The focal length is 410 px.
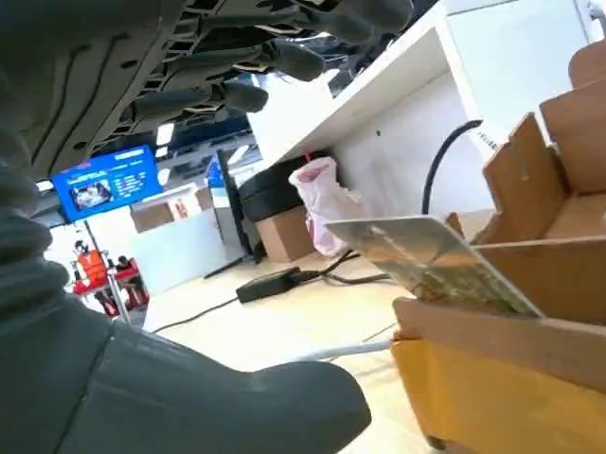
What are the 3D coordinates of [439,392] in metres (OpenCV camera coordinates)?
(0.052, 0.062, 0.149)

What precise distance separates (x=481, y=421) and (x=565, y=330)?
0.193 ft

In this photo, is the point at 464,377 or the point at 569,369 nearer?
the point at 569,369

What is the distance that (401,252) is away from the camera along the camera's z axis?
4.58 inches

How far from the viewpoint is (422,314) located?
0.468ft

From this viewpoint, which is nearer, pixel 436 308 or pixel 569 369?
pixel 569 369

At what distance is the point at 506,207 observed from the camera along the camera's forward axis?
189mm

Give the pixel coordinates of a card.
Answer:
[427, 256]

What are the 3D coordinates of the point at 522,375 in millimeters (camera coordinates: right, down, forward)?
(61, 41, 107)

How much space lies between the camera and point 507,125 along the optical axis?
391mm

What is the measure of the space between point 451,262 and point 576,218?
0.131 metres

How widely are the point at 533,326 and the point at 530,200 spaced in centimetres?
11.9

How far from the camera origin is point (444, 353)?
138mm

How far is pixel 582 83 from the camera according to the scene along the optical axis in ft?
0.657

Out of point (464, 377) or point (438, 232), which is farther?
point (464, 377)

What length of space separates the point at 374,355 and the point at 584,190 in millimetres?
163

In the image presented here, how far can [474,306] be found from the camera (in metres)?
0.120

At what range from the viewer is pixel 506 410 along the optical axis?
11.8 centimetres
